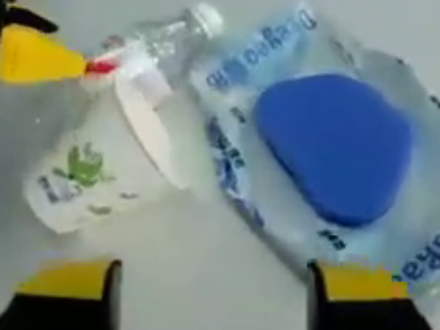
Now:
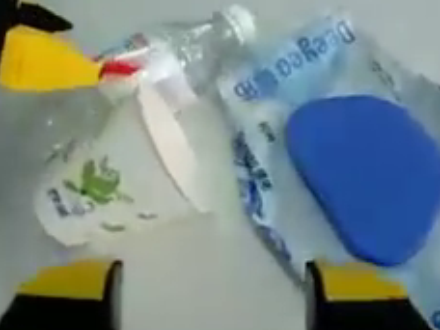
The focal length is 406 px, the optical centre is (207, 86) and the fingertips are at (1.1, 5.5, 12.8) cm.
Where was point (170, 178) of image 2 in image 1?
[150, 159]
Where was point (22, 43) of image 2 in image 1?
[16, 38]
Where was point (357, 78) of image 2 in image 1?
[320, 59]
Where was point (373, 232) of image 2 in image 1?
[341, 195]
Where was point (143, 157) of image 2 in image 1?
[124, 141]
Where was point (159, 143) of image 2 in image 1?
[137, 129]
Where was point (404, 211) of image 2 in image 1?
[369, 173]
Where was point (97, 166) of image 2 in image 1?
[81, 152]
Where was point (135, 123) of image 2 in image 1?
[115, 113]
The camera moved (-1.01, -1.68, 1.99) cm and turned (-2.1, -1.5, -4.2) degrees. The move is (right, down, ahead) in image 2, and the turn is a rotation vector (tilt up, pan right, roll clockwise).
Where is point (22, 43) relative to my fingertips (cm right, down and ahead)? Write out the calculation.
In image 1: (16, 38)
Lens distortion: too large to triangulate
Depth by eye ~ 16.8 cm
Right of the camera ~ -8.3 cm
Down from the camera ~ -1.9 cm
From the fingertips = (right, down, depth) - fingertips = (-8.3, -1.9, 16.8) - (1.1, 5.5, 12.8) = (-9.4, -7.4, 4.0) cm
Would closing now pinch that exact spot? no
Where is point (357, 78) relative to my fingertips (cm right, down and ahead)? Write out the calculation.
In image 1: (320, 59)
Lens distortion: small
With the camera's turn undone = (320, 59) rotated by (2.1, 1.5, 4.2) degrees = (334, 53)
Parallax in y = 53 - 78 = -25 px
Pixels from centre = 53 - 86 = -33 px
Depth = (focal length * move down - pixels from centre * move ahead) / parallax = (406 * (-1.68) - (-33) * 1.99) / (-25) = (-682.08 - (-65.67)) / (-25) = -616.41 / (-25) = 24.7 cm
Right of the camera ~ 9.5 cm
Down from the camera ~ -0.5 cm
From the fingertips = (right, down, depth) - fingertips = (9.5, -0.5, 24.7) - (1.1, 5.5, 12.8) = (8.4, -6.0, 11.9) cm
Would closing now pinch that exact spot? no
